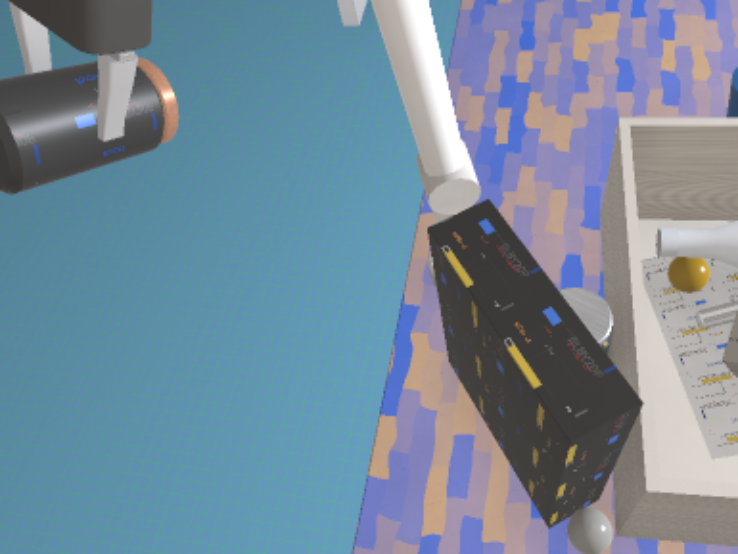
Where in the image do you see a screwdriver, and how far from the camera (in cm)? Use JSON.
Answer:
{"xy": [727, 311], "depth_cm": 64.7}

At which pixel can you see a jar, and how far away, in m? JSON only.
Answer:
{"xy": [56, 125], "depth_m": 0.510}

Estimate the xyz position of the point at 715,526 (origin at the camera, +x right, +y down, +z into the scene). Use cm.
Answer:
(30.5, 21.9, 57.2)

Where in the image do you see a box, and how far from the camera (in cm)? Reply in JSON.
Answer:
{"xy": [530, 363], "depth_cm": 48.1}

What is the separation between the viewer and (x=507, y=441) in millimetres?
663

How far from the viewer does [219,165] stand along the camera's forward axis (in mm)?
1947

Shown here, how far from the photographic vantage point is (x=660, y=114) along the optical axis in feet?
3.041

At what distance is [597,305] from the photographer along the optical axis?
67.7 centimetres

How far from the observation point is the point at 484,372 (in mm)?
614

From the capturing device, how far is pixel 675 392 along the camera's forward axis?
712mm

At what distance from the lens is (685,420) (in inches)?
27.32

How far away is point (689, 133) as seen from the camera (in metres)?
0.702
